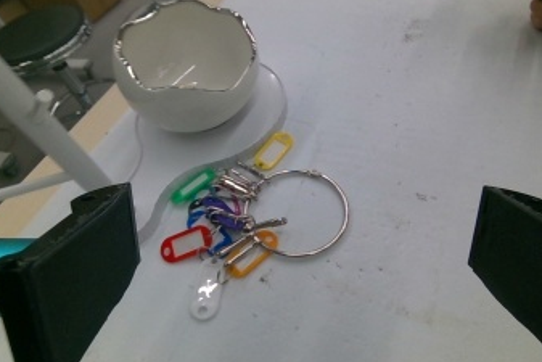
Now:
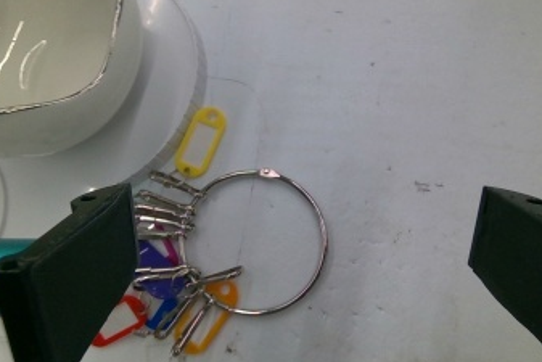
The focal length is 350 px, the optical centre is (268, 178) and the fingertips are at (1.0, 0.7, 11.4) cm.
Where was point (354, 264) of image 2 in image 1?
[365, 237]
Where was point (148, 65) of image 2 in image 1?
[251, 103]
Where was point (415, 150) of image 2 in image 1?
[419, 175]
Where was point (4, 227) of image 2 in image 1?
[135, 173]
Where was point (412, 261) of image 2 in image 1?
[408, 241]
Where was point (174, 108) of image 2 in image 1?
[262, 127]
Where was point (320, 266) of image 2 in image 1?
[340, 233]
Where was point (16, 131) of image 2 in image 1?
[178, 102]
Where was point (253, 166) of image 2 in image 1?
[305, 168]
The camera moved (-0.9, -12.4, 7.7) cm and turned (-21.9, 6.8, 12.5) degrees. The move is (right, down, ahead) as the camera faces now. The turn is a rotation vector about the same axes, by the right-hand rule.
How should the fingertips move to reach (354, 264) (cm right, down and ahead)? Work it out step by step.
Match in image 1: (365, 237)
Lens distortion: small
Without the rotation = (365, 237) rotated by (21.9, -6.8, -12.5) degrees = (318, 85)
Parallax in y = 85 - 264 = -179 px
Pixels from centre = 85 - 178 = -93 px
Depth = (focal length × move down - pixels from centre × move ahead) / parallax = (350 × (-12.4) - (-93) × 7.7) / (-179) = (-4340 - (-716.1)) / (-179) = -3623.9 / (-179) = 20.2 cm
Right of the camera = (x - centre x) × depth / focal length = (354 - 268) × 20.2 / 350 = 5.0 cm
Down from the camera = (y - centre y) × depth / focal length = (264 - 178) × 20.2 / 350 = 5.0 cm
From the fingertips = (right, down, depth) - fingertips = (5.0, 5.0, 20.2) - (1.0, 0.7, 11.4) = (4.0, 4.3, 8.8) cm
Would the fingertips close on that exact spot? no
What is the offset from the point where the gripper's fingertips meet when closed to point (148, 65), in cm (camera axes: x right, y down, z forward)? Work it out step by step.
Match in image 1: (251, 103)
Lens distortion: small
Without the rotation = (251, 103) rotated by (21.9, -6.8, -12.5) degrees = (166, -48)
Parallax in y = -48 - 65 = -113 px
Pixels from centre = -48 - 178 = -226 px
Depth = (focal length × move down - pixels from centre × move ahead) / parallax = (350 × (-12.4) - (-226) × 7.7) / (-113) = (-4340 - (-1740.2)) / (-113) = -2599.8 / (-113) = 23.0 cm
Right of the camera = (x - centre x) × depth / focal length = (148 - 268) × 23.0 / 350 = -7.9 cm
Down from the camera = (y - centre y) × depth / focal length = (65 - 178) × 23.0 / 350 = -7.4 cm
From the fingertips = (right, down, depth) - fingertips = (-7.9, -7.4, 23.0) - (1.0, 0.7, 11.4) = (-8.9, -8.1, 11.6) cm
Would the fingertips close on that exact spot? no
